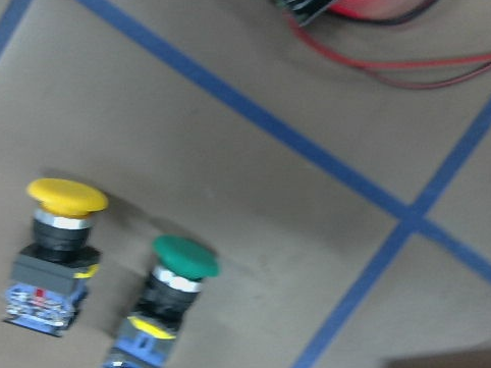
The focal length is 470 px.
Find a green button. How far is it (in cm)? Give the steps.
Pixel: (194, 262)
Endpoints: (153, 242), (217, 274)
Span in the image = sqrt((217 - 153)**2 + (274 - 242)**2) = 72 px
Actual span ~ 3.8 cm
Depth = focal length * actual span / span in the image = 470 * 3.8 / 72 = 24.8 cm
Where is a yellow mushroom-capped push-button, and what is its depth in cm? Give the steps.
Pixel: (62, 198)
Endpoints: (28, 192), (107, 204)
Span in the image = sqrt((107 - 28)**2 + (204 - 192)**2) = 80 px
Actual span ~ 3.9 cm
Depth = focal length * actual span / span in the image = 470 * 3.9 / 80 = 22.9 cm
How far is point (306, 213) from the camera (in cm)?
26.5
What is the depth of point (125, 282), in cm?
27.4
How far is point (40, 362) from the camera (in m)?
0.28
